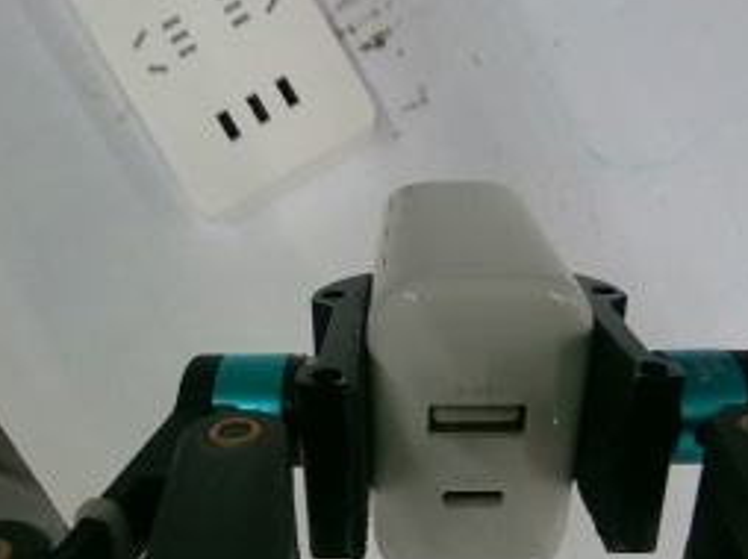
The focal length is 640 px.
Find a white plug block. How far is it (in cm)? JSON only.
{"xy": [481, 310], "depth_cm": 9.0}
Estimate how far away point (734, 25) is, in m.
0.308
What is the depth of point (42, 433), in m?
0.293
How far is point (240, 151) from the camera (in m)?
0.264
